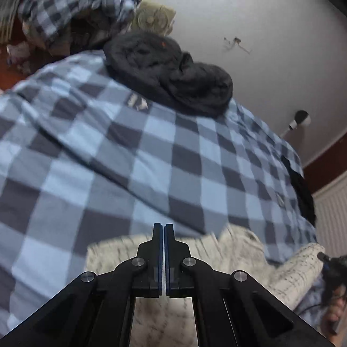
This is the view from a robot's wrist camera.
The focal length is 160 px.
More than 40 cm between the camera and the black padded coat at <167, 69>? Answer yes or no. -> yes
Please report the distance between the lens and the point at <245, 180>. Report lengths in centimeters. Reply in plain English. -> The point at <245, 180> sits 49.4 cm from the camera.
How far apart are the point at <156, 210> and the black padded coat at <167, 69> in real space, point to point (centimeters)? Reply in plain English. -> Straight-line distance, the point at <156, 210> to the black padded coat at <167, 69>: 50.1 cm.
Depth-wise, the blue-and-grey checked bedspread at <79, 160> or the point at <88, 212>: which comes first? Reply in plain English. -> In this photo, of the blue-and-grey checked bedspread at <79, 160> and the point at <88, 212>, the one closer to the camera is the point at <88, 212>.
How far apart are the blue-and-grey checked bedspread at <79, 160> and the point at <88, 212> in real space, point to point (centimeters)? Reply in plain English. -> The blue-and-grey checked bedspread at <79, 160> and the point at <88, 212> sit about 10.1 cm from each other.
